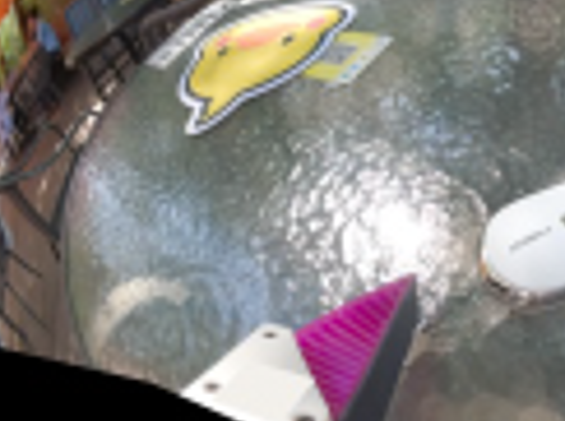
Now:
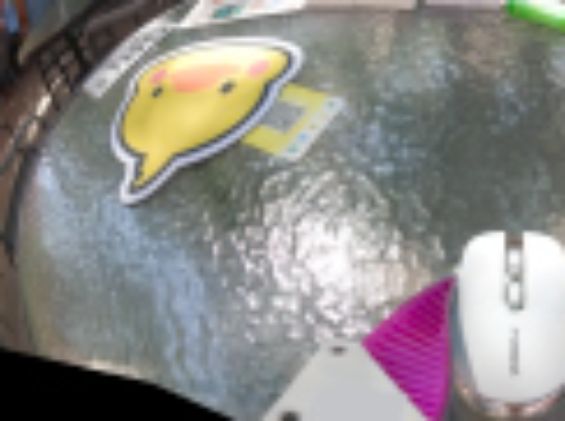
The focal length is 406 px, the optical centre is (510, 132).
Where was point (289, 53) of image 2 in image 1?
[343, 9]
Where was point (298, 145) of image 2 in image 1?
[351, 72]
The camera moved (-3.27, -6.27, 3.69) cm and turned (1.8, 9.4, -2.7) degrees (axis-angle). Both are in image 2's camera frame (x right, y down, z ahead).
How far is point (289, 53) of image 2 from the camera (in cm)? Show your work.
Same point in image 1: (343, 9)
Lens distortion: too large to triangulate
Depth by eye ≈ 37.7 cm
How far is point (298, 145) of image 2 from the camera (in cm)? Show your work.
Same point in image 1: (351, 72)
Lens distortion: too large to triangulate
Depth by eye ≈ 28.7 cm
